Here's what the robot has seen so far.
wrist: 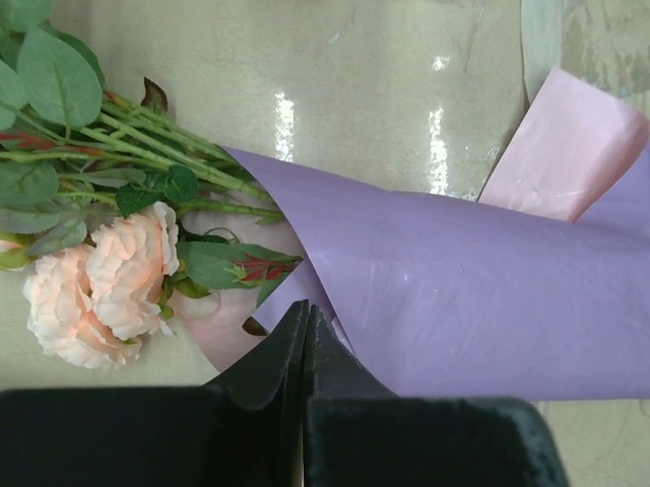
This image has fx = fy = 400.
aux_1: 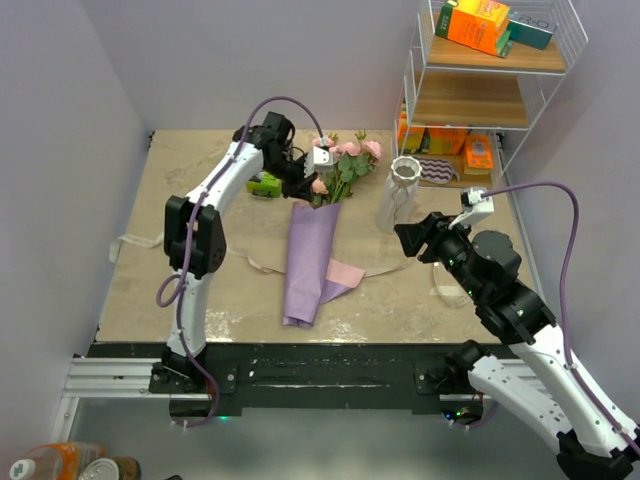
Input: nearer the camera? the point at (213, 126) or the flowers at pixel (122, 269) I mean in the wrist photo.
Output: the flowers at pixel (122, 269)
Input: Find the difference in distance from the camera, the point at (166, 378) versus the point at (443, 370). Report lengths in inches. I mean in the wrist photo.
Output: ~1.9 inches
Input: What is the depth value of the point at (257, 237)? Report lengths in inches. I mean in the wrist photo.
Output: ~10.0 inches
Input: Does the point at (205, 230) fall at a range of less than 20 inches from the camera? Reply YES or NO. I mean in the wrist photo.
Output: YES
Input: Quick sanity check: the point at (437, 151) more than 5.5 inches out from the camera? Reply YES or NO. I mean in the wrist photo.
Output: YES
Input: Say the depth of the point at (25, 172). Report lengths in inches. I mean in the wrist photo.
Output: ~7.5 inches
